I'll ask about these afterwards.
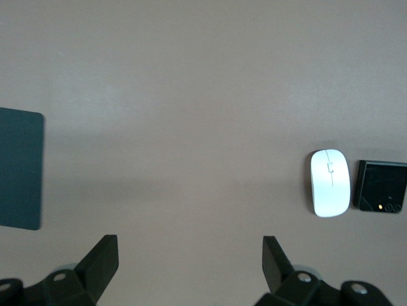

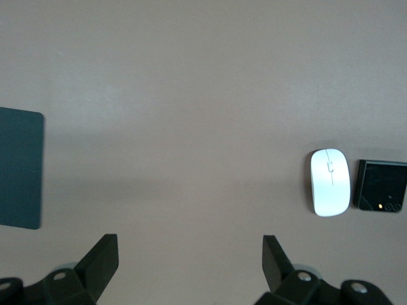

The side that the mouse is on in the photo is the right.
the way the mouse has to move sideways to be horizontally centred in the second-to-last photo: left.
